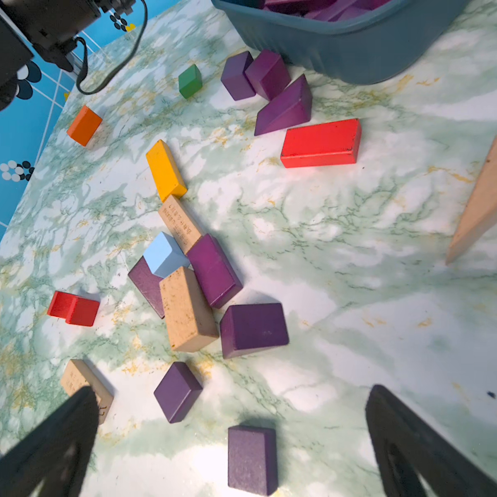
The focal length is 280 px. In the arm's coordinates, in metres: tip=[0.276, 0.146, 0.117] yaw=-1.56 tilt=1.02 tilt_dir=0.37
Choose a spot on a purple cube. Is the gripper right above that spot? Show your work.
Purple cube: at (177, 392)
Spot straight below the gripper: (310, 397)
Offset right in the picture ≈ -0.100 m
Offset up in the picture ≈ 0.002 m
Picture right, in the arm's axes = (cos(yaw), sin(yaw)) = (cos(-1.56), sin(-1.56)) = (0.011, -1.000)
Picture up, in the arm's axes = (-sin(yaw), cos(yaw)) = (1.000, 0.011)
Move = offset right × picture right + offset up × picture up = -0.100 × (0.011, -1.000) + 0.002 × (1.000, 0.011) = (0.001, 0.100) m
Target = tip + move = (0.276, 0.146) + (0.001, 0.100) = (0.277, 0.246) m
Length of the move = √(0.001² + 0.100²) = 0.100 m
Lined up (within 0.02 m)? 0.100 ≥ 0.02, so no
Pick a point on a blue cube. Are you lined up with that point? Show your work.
Blue cube: at (163, 254)
Spot straight below the gripper: (310, 397)
Offset right in the picture ≈ -0.112 m
Offset up in the picture ≈ 0.108 m
Picture right, in the arm's axes = (cos(yaw), sin(yaw)) = (cos(-1.56), sin(-1.56)) = (0.011, -1.000)
Picture up, in the arm's axes = (-sin(yaw), cos(yaw)) = (1.000, 0.011)
Move = offset right × picture right + offset up × picture up = -0.112 × (0.011, -1.000) + 0.108 × (1.000, 0.011) = (0.107, 0.113) m
Target = tip + move = (0.276, 0.146) + (0.107, 0.113) = (0.383, 0.259) m
Length of the move = √(0.107² + 0.113²) = 0.156 m
Lined up (within 0.02 m)? 0.156 ≥ 0.02, so no
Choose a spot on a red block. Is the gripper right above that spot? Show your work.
Red block: at (326, 143)
Spot straight below the gripper: (310, 397)
Offset right in the picture ≈ 0.040 m
Offset up in the picture ≈ 0.167 m
Picture right, in the arm's axes = (cos(yaw), sin(yaw)) = (cos(-1.56), sin(-1.56)) = (0.011, -1.000)
Picture up, in the arm's axes = (-sin(yaw), cos(yaw)) = (1.000, 0.011)
Move = offset right × picture right + offset up × picture up = 0.040 × (0.011, -1.000) + 0.167 × (1.000, 0.011) = (0.167, -0.038) m
Target = tip + move = (0.276, 0.146) + (0.167, -0.038) = (0.443, 0.108) m
Length of the move = √(0.167² + (-0.038)²) = 0.171 m
Lined up (within 0.02 m)? 0.171 ≥ 0.02, so no
